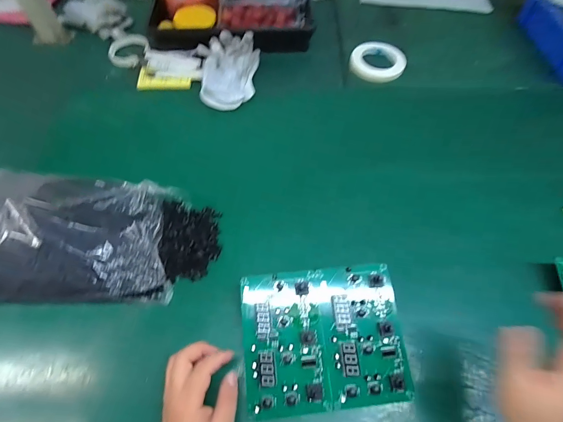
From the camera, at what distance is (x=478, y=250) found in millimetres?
504

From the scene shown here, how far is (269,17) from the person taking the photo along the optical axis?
72.2 centimetres

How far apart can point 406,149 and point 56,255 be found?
0.630 metres

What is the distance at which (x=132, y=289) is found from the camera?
0.430 meters

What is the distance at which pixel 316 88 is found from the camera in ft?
2.371

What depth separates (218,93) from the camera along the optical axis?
623 millimetres

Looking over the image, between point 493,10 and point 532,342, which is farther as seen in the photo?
point 493,10

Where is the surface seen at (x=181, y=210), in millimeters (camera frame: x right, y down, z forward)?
(-159, -2, 501)

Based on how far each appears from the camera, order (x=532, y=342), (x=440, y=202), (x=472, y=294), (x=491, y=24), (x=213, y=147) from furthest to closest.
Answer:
1. (x=491, y=24)
2. (x=213, y=147)
3. (x=440, y=202)
4. (x=472, y=294)
5. (x=532, y=342)

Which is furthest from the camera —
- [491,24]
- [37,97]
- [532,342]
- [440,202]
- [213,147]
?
[37,97]

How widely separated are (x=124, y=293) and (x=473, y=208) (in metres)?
0.560

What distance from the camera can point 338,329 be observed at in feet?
1.331

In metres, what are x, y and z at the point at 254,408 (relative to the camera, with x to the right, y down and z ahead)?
(-0.032, 0.234, 0.372)

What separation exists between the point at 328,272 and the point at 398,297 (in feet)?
0.775

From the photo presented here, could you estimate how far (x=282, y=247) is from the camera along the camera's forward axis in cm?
71.8

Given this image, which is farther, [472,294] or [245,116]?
[245,116]

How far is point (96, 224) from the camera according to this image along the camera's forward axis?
1.451 feet

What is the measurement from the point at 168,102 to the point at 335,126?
14.56 inches

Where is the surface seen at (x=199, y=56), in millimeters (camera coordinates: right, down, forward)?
(-183, -347, 707)

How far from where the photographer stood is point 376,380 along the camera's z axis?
1.256 feet

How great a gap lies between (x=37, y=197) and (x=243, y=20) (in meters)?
0.559

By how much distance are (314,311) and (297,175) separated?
0.385 m

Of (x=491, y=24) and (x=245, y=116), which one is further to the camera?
(x=491, y=24)
